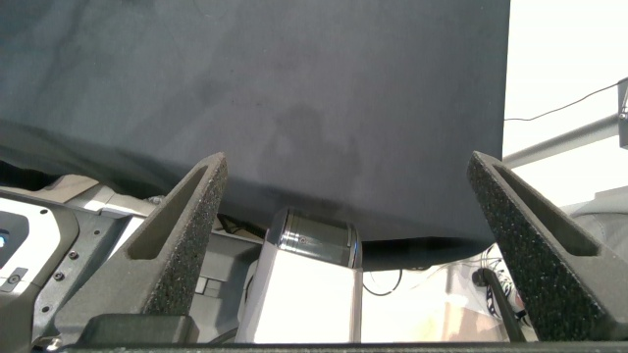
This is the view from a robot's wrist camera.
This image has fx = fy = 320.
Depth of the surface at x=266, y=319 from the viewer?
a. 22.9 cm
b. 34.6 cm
a
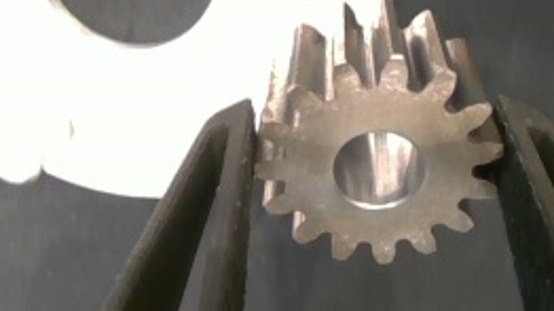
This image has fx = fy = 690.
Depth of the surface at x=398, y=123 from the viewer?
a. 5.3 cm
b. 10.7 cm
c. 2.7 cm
b
